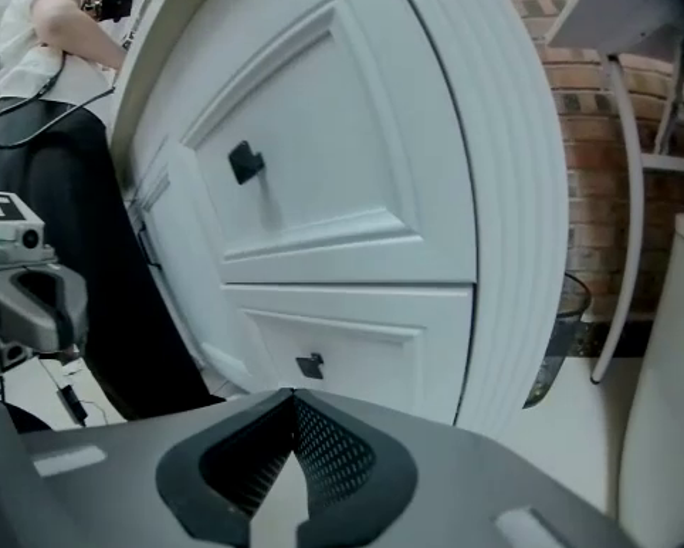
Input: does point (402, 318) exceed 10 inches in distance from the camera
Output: no
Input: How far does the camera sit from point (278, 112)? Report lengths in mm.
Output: 150 millimeters
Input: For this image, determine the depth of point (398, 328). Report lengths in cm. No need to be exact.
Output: 18 centimeters
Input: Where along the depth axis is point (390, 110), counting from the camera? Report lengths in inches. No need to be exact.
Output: 5 inches
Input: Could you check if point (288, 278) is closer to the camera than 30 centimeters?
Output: yes
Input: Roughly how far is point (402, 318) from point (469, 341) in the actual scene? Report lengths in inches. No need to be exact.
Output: 2 inches
